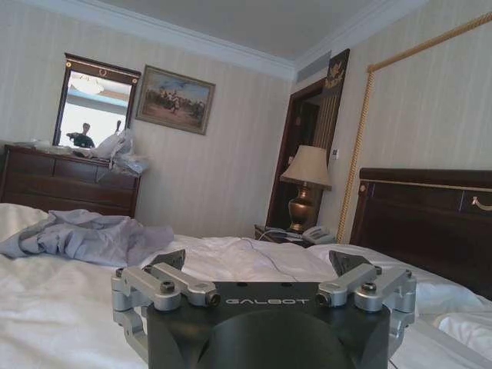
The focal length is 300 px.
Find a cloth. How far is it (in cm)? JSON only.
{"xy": [81, 234], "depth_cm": 95.4}
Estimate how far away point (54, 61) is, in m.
2.96
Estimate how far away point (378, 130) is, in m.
2.04
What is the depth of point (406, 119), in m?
1.82
